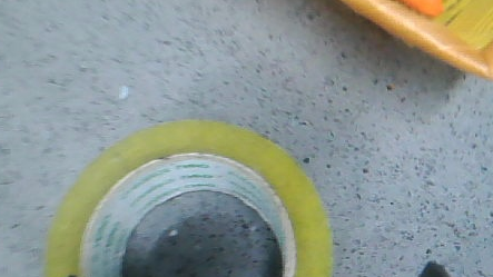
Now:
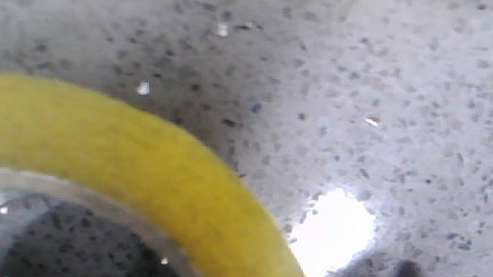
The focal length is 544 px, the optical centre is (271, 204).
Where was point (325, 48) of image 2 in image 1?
[343, 135]
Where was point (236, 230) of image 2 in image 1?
[295, 184]
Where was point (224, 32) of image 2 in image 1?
[294, 124]
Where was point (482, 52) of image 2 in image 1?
[422, 143]
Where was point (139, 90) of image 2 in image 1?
hidden
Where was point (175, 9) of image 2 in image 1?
[272, 113]
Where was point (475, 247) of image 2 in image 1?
[415, 239]
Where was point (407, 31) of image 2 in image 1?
[384, 131]
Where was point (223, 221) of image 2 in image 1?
[290, 181]
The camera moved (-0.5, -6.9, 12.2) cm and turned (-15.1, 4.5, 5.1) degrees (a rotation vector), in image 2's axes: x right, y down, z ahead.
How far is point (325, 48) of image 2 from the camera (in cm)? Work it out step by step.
Same point in image 1: (343, 135)
Lens distortion: small
With the camera's turn undone = (343, 135) rotated by (15.1, -4.5, -5.1) degrees = (290, -23)
Shift in y = -23 − 48 = -71 px
Pixels from centre = -23 − 204 = -227 px
Depth = (focal length × move down − pixels from centre × move ahead) ÷ shift = (544 × (-6.9) − (-227) × 12.2) ÷ (-71) = (-3753.6 − (-2769.4)) ÷ (-71) = -984.2 ÷ (-71) = 13.9 cm
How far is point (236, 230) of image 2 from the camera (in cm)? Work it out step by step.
Same point in image 1: (295, 184)
Lens distortion: small
With the camera's turn undone = (295, 184) rotated by (15.1, -4.5, -5.1) degrees = (244, 35)
Shift in y = 35 − 230 = -195 px
Pixels from centre = 35 − 204 = -169 px
Depth = (focal length × move down − pixels from centre × move ahead) ÷ shift = (544 × (-6.9) − (-169) × 12.2) ÷ (-195) = (-3753.6 − (-2061.8)) ÷ (-195) = -1691.8 ÷ (-195) = 8.7 cm
